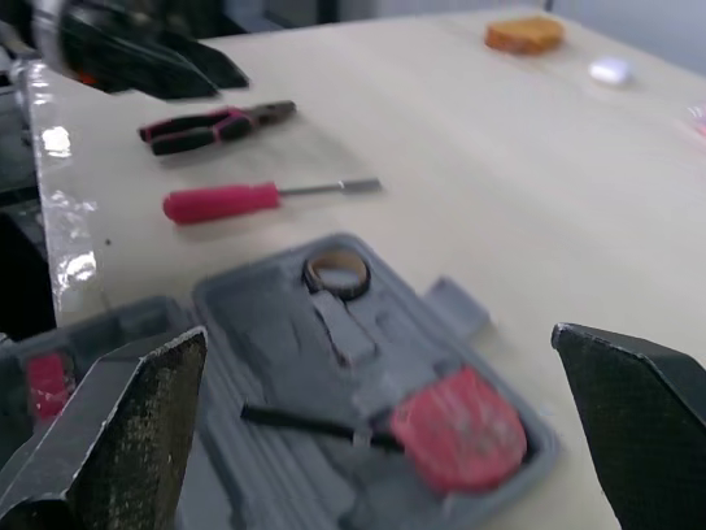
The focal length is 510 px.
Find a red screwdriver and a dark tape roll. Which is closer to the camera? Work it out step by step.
Red screwdriver: pixel (204, 204), depth ≈ 38.3 cm
Dark tape roll: pixel (339, 259), depth ≈ 34.1 cm
Compare the depths: 34.1 < 38.3
Answer: dark tape roll
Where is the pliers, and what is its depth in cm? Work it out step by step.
Location: (174, 135)
Edges: (144, 141), (294, 111)
Apparent size = √((294 − 144)² + (141 − 111)²) = 153 px
Real size ≈ 14.9 cm
Depth = focal length × real size / apparent size = 510 × 14.9 / 153 = 49.7 cm
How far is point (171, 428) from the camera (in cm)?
8.0
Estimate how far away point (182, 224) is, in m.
0.39
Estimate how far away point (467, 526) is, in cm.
21.6
